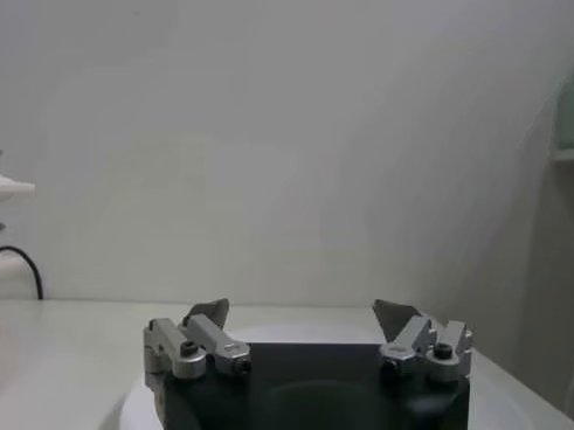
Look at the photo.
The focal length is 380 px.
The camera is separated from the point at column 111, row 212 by 60 centimeters.
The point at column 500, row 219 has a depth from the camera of 65 centimeters.
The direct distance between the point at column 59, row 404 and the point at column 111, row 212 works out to 33 centimeters.
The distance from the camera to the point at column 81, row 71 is 59 centimeters.
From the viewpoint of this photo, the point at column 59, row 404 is 33 centimeters away.
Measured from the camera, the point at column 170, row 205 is 61 centimeters away.
